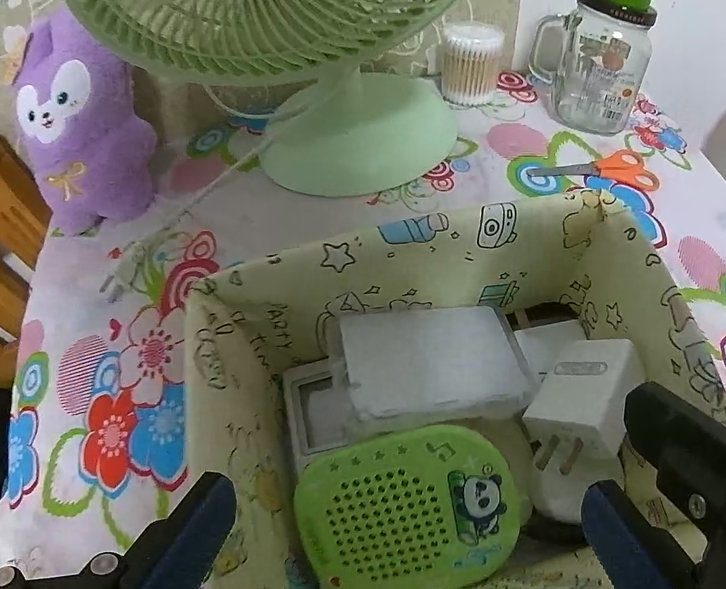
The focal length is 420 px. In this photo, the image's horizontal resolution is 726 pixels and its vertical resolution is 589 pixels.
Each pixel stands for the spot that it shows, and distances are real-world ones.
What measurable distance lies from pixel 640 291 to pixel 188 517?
0.600 ft

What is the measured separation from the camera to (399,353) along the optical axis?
171 mm

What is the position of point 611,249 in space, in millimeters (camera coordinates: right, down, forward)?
(111, -24, 165)

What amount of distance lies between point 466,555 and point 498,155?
296mm

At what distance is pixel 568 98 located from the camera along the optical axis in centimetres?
31.7

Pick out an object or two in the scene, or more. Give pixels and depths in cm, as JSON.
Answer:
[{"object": "yellow fabric storage box", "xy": [239, 359], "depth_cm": 17.7}, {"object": "frosted white box", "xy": [429, 359], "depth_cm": 16.7}, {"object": "green panda speaker", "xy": [409, 529], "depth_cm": 14.3}, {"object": "white plug charger", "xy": [585, 400], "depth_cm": 14.1}]

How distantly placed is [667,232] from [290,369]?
29.7 centimetres

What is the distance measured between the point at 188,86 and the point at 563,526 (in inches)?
18.21

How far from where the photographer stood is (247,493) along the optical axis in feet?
0.457

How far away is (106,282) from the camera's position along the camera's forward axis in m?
0.281

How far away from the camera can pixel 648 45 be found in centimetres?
24.6

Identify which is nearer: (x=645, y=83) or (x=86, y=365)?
(x=86, y=365)

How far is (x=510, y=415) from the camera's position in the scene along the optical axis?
0.166 m

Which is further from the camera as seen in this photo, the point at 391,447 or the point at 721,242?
the point at 721,242

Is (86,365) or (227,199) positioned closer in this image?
(86,365)

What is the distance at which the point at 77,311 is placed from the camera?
29.6cm

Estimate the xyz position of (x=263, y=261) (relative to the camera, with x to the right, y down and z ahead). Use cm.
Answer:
(-3.9, -1.4, 16.2)

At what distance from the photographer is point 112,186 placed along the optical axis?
0.310m
